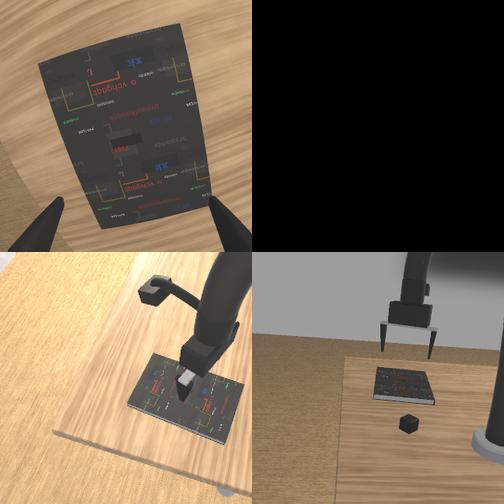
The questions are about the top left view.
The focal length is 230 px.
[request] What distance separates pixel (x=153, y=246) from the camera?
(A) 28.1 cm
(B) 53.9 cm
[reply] (A) 28.1 cm
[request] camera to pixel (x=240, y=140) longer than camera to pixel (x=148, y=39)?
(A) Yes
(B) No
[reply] (A) Yes
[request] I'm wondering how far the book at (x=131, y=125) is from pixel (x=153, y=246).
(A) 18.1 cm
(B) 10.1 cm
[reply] (A) 18.1 cm
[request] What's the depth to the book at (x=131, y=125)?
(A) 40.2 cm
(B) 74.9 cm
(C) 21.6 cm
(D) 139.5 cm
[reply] (C) 21.6 cm
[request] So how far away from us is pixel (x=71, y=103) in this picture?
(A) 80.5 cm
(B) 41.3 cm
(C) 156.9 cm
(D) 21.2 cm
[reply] (D) 21.2 cm
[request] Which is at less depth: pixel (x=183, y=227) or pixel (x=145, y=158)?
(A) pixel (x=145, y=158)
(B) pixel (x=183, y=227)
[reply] (A) pixel (x=145, y=158)
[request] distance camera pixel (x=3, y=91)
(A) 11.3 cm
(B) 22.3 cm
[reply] (B) 22.3 cm
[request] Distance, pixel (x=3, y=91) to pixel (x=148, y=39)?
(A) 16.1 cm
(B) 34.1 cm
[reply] (A) 16.1 cm
